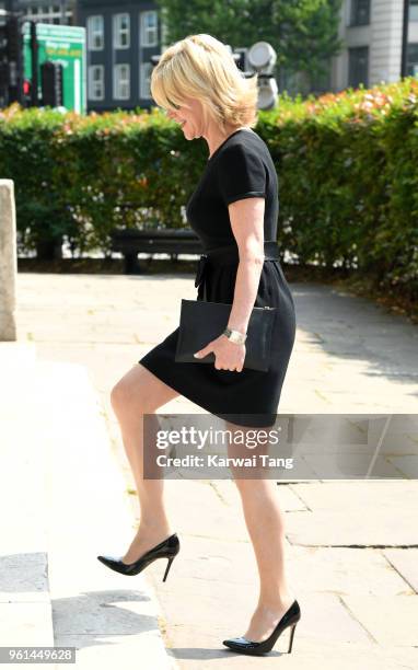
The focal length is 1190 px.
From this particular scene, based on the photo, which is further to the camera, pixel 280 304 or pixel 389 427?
pixel 389 427

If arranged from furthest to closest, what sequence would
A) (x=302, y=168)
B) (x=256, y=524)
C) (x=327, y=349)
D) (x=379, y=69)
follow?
(x=379, y=69) > (x=302, y=168) > (x=327, y=349) > (x=256, y=524)

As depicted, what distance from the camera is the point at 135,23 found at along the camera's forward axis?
241ft

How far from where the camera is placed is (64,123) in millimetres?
16922

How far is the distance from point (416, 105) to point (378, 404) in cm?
451

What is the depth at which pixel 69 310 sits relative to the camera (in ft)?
37.6

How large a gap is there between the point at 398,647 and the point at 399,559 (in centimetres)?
84

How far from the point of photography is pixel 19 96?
24.8m

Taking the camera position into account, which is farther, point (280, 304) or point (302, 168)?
point (302, 168)

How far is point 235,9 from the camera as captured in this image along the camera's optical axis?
56.0 metres

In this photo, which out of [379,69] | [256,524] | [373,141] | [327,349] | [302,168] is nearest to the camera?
[256,524]

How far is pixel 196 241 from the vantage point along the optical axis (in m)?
16.0

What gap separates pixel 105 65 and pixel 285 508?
73.0m

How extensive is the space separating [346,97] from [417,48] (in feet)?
156

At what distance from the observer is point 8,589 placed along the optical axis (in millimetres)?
3803

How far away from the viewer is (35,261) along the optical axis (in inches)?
699

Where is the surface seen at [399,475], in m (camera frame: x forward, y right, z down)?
(5.69, 0.91, 0.67)

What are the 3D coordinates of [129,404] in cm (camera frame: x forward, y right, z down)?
(379, -25, 22)

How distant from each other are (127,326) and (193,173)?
253 inches

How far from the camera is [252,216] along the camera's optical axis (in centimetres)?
339

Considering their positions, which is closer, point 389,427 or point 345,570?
point 345,570

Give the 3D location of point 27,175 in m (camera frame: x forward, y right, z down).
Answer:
(17.06, -2.59, -2.28)

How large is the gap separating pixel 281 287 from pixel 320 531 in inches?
63.1
